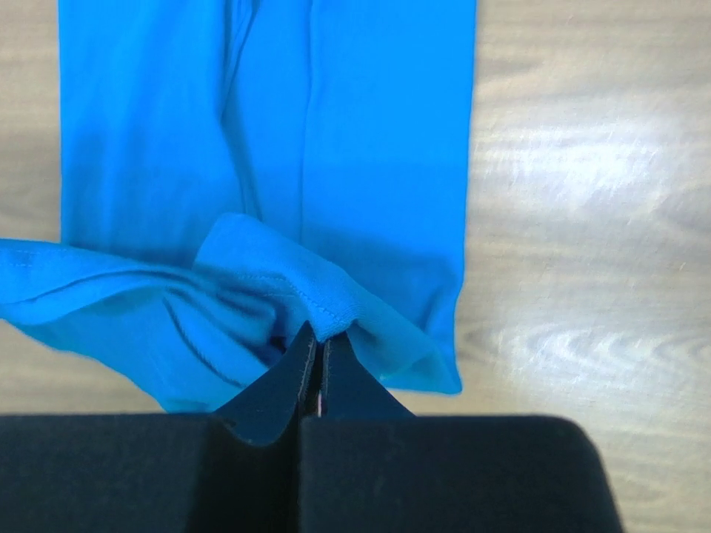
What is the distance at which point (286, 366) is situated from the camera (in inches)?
4.14

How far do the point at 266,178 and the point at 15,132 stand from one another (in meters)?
0.155

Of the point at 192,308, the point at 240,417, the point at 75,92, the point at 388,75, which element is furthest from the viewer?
the point at 75,92

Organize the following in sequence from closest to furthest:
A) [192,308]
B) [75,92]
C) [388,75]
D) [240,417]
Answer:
[240,417]
[192,308]
[388,75]
[75,92]

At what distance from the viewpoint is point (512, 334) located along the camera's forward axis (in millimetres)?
249

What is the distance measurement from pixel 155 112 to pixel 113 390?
0.540 feet

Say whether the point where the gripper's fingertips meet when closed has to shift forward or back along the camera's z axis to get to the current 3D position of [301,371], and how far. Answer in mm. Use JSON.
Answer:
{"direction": "back", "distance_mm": 48}

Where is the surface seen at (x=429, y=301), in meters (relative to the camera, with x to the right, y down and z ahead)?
(0.037, 0.018, 0.247)

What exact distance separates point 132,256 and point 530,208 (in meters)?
0.212

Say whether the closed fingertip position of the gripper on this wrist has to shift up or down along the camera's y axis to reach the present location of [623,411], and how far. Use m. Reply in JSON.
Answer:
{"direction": "down", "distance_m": 0.053}

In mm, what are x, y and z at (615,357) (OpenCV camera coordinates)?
(130, 46, 243)

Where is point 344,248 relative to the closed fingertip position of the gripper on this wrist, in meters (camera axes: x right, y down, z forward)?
(0.003, -0.030, 0.101)

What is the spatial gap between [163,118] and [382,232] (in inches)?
5.20

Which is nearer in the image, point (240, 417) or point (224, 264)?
point (240, 417)

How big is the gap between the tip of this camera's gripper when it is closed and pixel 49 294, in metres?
0.096

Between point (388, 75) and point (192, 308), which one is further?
point (388, 75)

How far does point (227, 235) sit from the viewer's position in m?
0.179

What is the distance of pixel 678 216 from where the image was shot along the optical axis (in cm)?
23.1

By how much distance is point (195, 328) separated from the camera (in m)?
0.163

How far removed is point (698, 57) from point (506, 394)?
18.2 cm

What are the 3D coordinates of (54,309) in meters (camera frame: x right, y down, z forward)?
(-0.101, 0.015, 0.158)

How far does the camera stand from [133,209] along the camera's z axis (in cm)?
26.2

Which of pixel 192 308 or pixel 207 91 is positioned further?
pixel 207 91

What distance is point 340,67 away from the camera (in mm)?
243

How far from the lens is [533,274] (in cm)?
24.4

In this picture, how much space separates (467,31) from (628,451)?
0.225m

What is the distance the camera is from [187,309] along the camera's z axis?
6.38 inches
